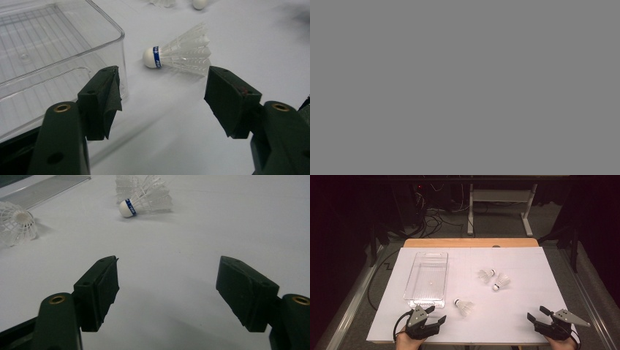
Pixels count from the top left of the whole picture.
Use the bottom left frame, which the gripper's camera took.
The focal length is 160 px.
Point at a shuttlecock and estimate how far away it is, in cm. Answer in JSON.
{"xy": [17, 222], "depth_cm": 24.0}
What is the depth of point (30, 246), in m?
0.23
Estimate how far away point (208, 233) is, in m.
0.20
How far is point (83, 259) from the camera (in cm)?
19.4
